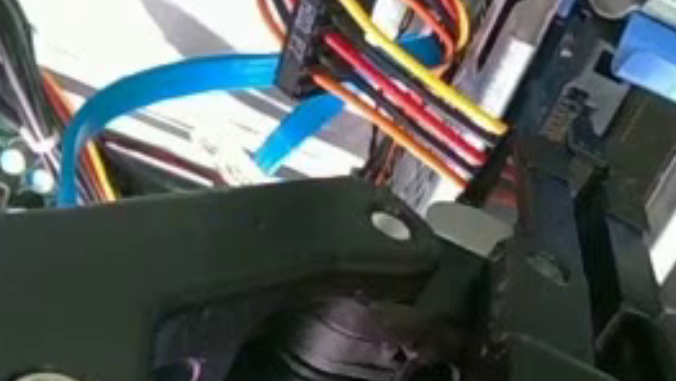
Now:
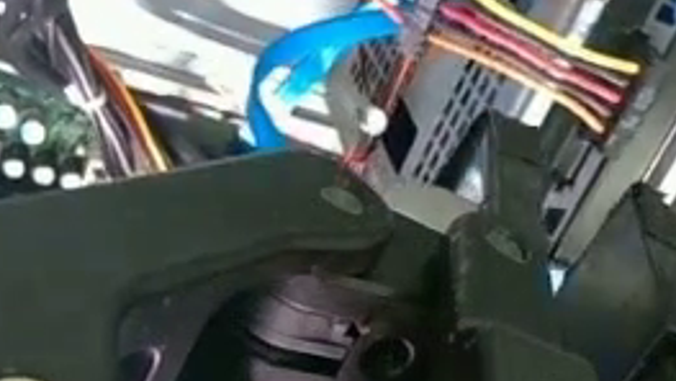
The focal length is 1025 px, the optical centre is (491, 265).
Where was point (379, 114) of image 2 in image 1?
hidden
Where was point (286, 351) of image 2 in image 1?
on the gripper
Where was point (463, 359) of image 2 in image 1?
on the gripper
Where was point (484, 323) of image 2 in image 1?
on the gripper
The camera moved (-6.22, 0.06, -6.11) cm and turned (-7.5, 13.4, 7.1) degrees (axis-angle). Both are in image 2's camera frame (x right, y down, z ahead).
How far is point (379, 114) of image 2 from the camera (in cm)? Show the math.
In image 1: hidden, so can't triangulate
Estimated depth ≈ 30.0 cm
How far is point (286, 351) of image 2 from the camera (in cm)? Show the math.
In image 1: it moves with the camera, so can't triangulate
Estimated depth ≈ 10.8 cm
